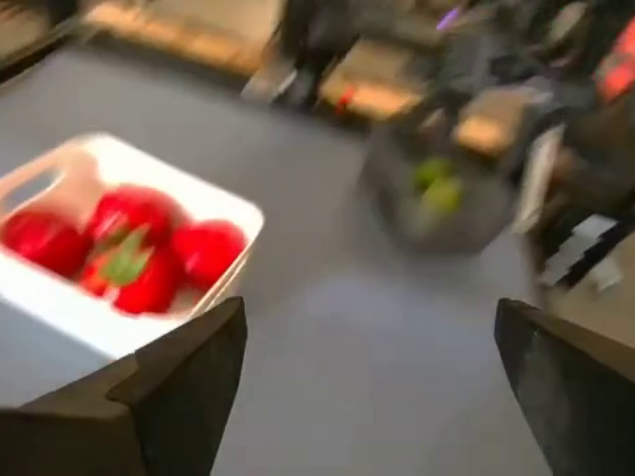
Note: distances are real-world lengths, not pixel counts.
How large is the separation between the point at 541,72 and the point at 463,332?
26.1cm

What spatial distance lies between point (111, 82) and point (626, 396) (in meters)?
0.704

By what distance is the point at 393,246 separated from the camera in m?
0.514

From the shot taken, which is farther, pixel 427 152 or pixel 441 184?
pixel 427 152

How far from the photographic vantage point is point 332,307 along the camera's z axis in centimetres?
42.7

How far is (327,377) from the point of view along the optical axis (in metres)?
0.373

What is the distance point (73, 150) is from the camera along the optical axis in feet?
1.298

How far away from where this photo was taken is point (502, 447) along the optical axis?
0.359 m

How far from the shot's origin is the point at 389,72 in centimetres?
89.1

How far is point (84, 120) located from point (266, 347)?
1.267ft

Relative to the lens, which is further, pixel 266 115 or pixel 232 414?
pixel 266 115

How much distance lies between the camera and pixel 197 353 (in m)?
0.077

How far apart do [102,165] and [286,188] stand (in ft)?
0.694

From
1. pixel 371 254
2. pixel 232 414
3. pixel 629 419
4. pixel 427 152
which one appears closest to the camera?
pixel 629 419

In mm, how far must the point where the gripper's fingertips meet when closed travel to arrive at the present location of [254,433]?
260

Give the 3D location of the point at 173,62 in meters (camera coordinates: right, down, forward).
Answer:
(-0.231, -0.283, 0.701)

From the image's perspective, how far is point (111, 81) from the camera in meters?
0.626

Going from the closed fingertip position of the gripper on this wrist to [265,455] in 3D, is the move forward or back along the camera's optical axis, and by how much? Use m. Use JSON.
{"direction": "forward", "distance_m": 0.207}

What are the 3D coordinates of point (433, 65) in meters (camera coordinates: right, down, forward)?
(0.116, -0.173, 0.426)

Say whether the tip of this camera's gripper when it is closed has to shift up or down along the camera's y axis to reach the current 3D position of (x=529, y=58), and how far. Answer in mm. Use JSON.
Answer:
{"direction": "up", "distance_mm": 177}

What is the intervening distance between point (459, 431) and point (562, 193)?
1.745 feet

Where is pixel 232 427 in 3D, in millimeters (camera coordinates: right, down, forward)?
(-65, 145, 326)

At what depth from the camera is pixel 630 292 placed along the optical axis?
2.110m

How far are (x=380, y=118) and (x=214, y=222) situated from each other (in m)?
0.444

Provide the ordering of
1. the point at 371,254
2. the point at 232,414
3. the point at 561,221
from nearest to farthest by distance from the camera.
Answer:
1. the point at 232,414
2. the point at 371,254
3. the point at 561,221

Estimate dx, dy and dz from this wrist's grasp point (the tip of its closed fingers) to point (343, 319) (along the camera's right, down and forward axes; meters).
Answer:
(0.011, 0.060, 0.312)
